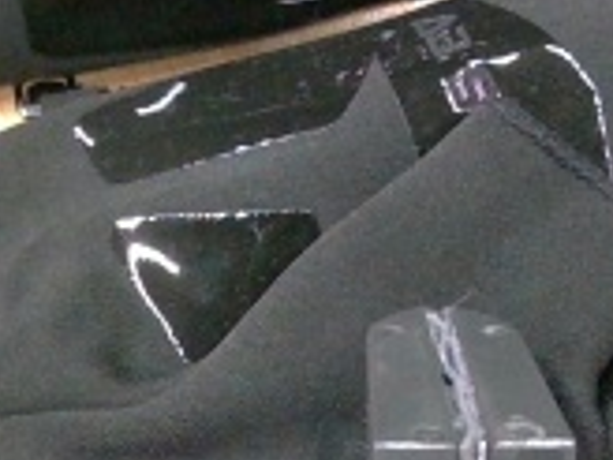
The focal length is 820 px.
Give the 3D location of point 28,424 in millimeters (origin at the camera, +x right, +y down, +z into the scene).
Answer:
(-41, 29, 121)

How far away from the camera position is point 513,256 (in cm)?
12.5

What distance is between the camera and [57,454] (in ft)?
0.388

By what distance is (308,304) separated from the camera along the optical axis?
119 millimetres

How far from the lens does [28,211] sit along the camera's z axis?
14.2 centimetres

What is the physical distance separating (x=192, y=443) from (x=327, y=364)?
0.074ft

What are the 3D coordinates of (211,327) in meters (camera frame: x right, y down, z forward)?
(-0.014, 0.015, 0.126)

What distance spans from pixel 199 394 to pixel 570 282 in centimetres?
5.8

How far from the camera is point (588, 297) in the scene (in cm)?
12.1

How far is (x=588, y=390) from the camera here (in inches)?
4.56

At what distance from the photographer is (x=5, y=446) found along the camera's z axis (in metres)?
0.120

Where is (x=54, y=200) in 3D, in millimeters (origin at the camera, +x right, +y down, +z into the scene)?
(-42, -5, 142)

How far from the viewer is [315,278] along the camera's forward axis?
0.121 m

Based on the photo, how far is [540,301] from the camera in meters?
0.122
